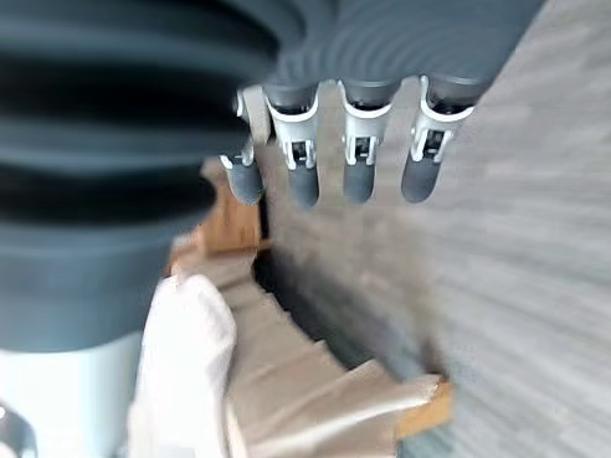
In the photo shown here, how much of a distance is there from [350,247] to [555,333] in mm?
650

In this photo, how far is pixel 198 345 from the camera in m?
0.998

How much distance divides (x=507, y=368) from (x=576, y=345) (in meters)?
0.147

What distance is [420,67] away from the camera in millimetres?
94

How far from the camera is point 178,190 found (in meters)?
0.069

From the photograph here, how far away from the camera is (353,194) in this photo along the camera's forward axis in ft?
0.629

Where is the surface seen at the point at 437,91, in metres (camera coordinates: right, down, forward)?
(0.036, -0.038, 0.113)

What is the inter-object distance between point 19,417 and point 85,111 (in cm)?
9.0

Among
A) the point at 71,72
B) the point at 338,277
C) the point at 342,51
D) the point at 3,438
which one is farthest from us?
the point at 338,277

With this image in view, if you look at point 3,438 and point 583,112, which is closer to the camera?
point 3,438

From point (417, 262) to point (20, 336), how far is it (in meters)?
0.899

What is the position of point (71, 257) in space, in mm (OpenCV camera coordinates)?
(-37, 5, 62)

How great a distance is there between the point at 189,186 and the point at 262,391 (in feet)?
2.835

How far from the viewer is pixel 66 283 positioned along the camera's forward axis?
0.218ft

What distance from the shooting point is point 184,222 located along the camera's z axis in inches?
2.87

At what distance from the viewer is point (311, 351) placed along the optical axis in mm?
955

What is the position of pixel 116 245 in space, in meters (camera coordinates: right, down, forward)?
(-0.031, 0.003, 0.064)

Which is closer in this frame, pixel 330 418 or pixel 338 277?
pixel 330 418

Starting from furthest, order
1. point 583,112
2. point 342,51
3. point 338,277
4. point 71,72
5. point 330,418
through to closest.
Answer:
point 338,277 → point 330,418 → point 583,112 → point 342,51 → point 71,72

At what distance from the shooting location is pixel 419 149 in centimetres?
15.2

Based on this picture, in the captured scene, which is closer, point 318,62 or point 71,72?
point 71,72

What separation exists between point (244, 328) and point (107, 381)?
1026 millimetres

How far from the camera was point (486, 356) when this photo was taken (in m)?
0.750
